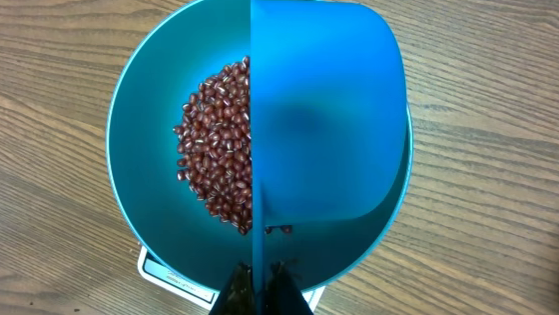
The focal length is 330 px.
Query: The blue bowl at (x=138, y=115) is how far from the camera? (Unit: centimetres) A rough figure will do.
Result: approx. 20 cm
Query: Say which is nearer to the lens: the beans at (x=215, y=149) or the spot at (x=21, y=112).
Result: the beans at (x=215, y=149)
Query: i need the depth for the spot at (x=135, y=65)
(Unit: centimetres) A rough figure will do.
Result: approx. 18 cm
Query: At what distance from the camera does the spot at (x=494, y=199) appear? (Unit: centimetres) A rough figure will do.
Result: approx. 25 cm
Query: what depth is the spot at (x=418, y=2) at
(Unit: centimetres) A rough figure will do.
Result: approx. 26 cm
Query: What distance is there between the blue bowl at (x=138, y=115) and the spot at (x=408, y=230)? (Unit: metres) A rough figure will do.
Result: approx. 0.22 m
